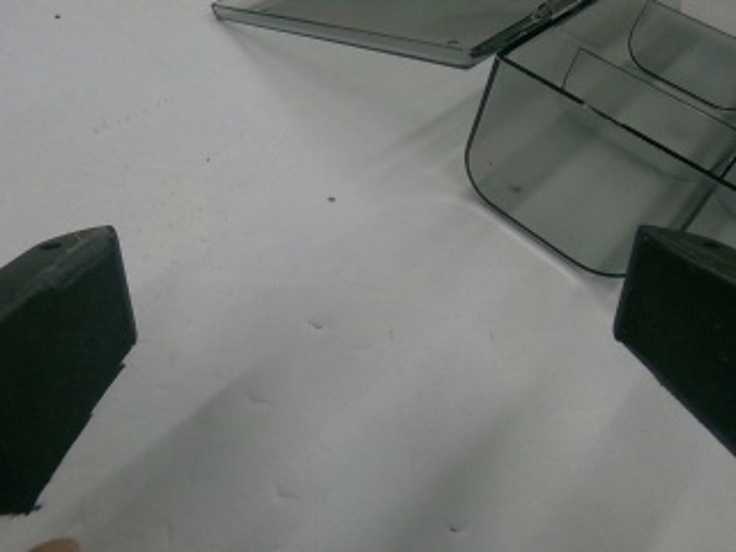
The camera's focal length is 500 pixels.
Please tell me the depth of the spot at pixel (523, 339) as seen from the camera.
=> ~0.134 meters
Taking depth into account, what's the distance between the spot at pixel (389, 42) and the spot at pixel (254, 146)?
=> ~0.053 meters
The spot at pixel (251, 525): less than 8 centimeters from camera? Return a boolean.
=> False
